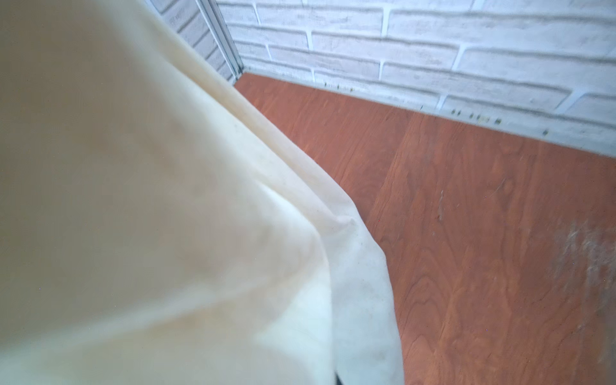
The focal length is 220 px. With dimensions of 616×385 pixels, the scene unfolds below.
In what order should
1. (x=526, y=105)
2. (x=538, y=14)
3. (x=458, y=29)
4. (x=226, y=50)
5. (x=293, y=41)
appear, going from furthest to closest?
(x=226, y=50)
(x=293, y=41)
(x=526, y=105)
(x=458, y=29)
(x=538, y=14)

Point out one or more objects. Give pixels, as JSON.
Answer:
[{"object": "soil bag", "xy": [149, 199]}]

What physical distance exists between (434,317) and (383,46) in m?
0.466

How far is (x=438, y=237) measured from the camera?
1.154 feet

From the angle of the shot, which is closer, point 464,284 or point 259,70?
point 464,284

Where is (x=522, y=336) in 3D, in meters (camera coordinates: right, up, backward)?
(0.291, -0.178, -0.278)

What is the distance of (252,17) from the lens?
56.6 cm

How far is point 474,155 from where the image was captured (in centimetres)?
40.2

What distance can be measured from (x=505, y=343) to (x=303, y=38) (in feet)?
2.104

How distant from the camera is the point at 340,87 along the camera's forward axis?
560 millimetres

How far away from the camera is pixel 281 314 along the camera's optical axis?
0.137 metres

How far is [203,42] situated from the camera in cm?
62.4

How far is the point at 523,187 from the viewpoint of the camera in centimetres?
35.8

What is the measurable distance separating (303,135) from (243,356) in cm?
45.0

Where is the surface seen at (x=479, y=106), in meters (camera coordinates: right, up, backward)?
(0.367, 0.154, -0.432)

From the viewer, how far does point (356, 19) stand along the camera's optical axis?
0.432 m

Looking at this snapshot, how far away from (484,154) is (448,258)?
0.205m

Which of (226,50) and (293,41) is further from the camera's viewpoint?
(226,50)
